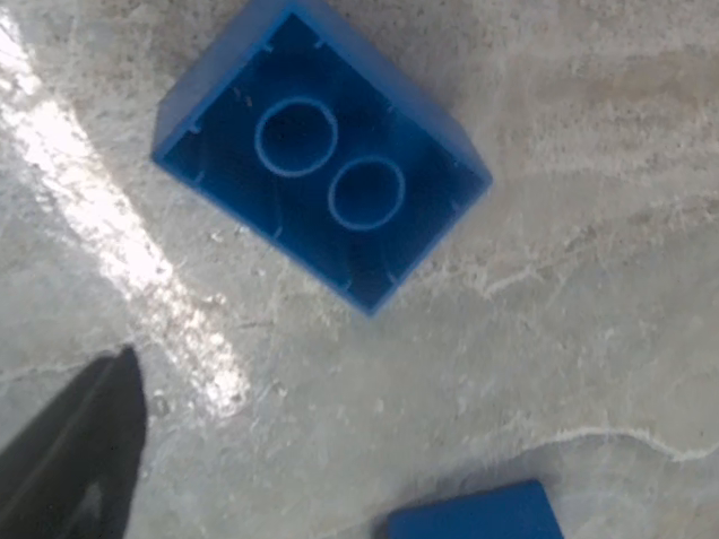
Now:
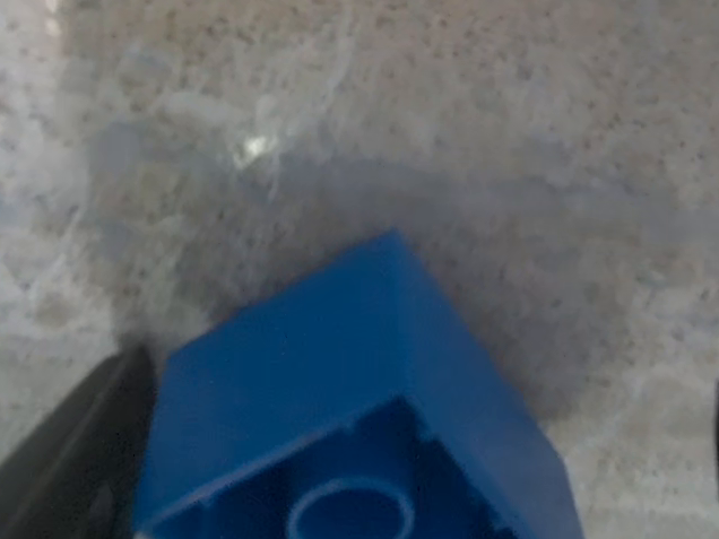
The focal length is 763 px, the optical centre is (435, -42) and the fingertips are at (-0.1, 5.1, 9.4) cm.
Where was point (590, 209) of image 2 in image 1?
out of view
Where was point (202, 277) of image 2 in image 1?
[171, 51]
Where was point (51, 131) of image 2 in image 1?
out of view
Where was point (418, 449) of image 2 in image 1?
[324, 62]
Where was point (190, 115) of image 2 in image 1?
out of view
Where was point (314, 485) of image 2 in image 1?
[264, 110]
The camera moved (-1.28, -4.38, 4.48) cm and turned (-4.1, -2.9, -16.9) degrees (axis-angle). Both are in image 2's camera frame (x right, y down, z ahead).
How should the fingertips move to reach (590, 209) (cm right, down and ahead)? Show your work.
In image 1: out of view, so can't triangulate
Depth by eye ≈ 9.6 cm
Right of the camera ≈ 2.0 cm
Down from the camera ≈ 3.0 cm
From the fingertips = (right, down, depth) - fingertips = (2.0, 3.0, 9.6) - (-0.1, 5.1, 9.4) = (2.1, -2.1, 0.2) cm
Would the fingertips close on that exact spot? no
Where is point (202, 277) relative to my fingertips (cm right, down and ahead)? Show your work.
In image 1: (171, 51)
Lens distortion: small
Without the rotation = (171, 51) rotated by (4.1, 2.9, 16.9) degrees = (206, -78)
Disparity in y = -78 - 277 = -355 px
Pixels from centre = -78 - (-42) = -36 px
Depth = (focal length · move down - pixels from centre · move ahead) / disparity = (763 · (-4.38) - (-36) · 4.48) / (-355) = (-3341.94 - (-161.28)) / (-355) = -3180.66 / (-355) = 9.0 cm
Right of the camera ≈ -2.7 cm
Down from the camera ≈ 3.5 cm
From the fingertips = (right, down, depth) - fingertips = (-2.7, 3.5, 9.0) - (-0.1, 5.1, 9.4) = (-2.6, -1.6, -0.4) cm
Would the fingertips close on that exact spot? maybe
